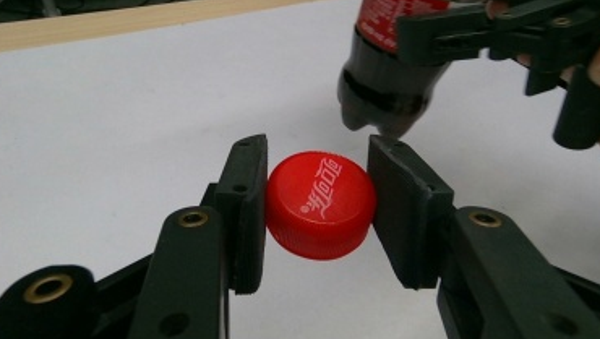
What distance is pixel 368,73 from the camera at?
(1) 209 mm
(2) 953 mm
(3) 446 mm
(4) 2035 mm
(1)
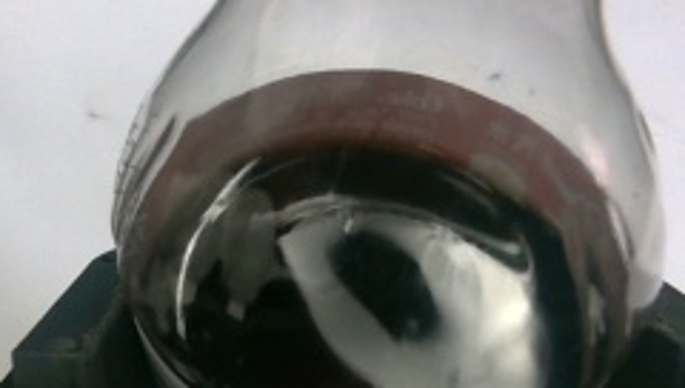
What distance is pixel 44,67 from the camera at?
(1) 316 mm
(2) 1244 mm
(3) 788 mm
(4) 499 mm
(1)
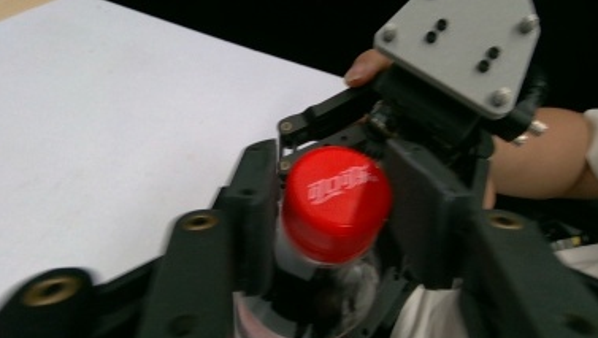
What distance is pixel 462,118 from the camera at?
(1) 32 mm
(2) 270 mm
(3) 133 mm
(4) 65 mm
(3)
